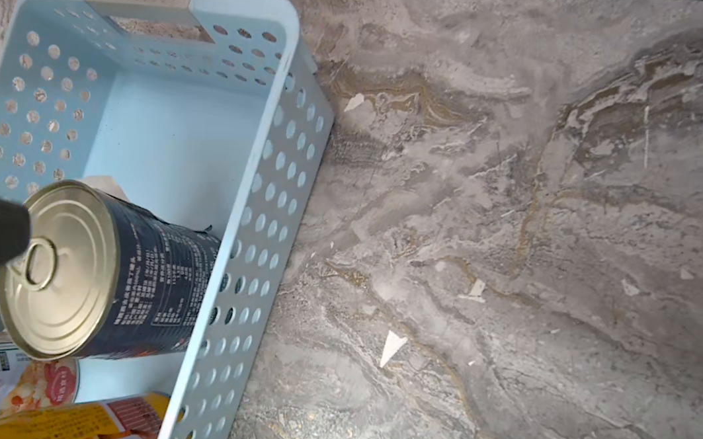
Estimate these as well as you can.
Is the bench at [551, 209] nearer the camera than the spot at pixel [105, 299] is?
No.

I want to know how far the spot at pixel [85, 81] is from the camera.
Approx. 29.7 cm.

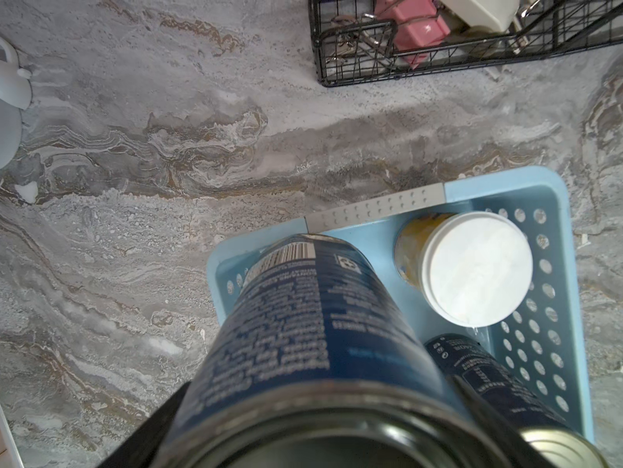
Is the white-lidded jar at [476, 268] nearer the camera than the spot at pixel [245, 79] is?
Yes.

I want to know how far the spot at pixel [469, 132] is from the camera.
Approx. 21.2 cm.

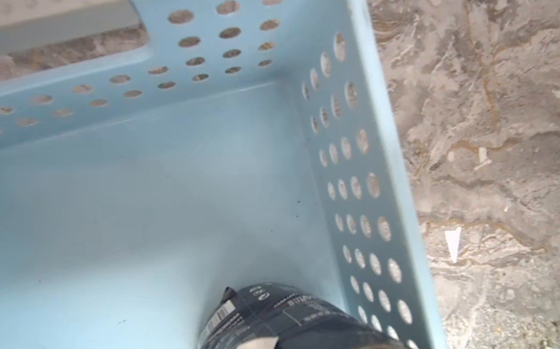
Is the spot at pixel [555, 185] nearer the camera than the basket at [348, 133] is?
No.

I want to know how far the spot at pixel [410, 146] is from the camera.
Approx. 19.6 cm.

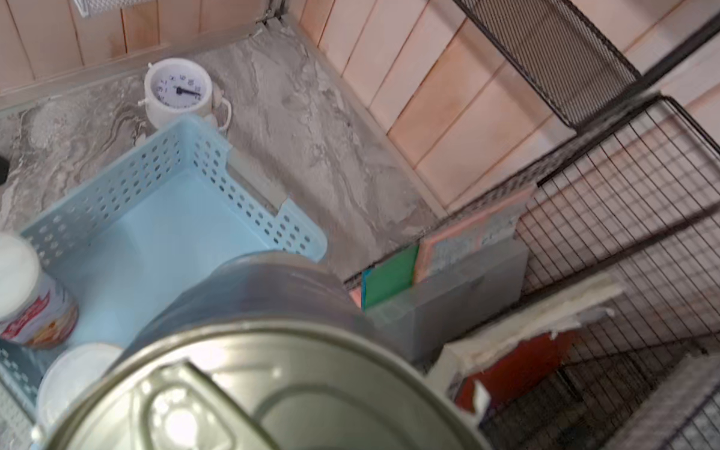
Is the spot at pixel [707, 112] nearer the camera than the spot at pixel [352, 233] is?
Yes.

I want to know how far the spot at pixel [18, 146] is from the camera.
Approx. 40.9 cm.

